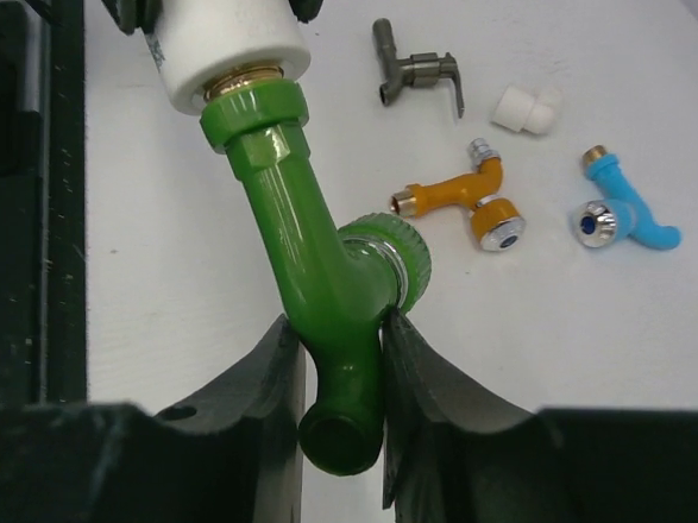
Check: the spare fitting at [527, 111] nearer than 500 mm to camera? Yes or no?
Yes

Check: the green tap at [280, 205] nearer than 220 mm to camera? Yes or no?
Yes

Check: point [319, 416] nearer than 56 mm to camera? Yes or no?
No

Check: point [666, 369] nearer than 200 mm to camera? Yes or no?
No

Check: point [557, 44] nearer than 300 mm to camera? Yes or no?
No

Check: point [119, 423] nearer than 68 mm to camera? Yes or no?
Yes

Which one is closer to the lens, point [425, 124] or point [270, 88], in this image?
point [270, 88]

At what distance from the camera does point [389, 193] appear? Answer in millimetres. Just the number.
394

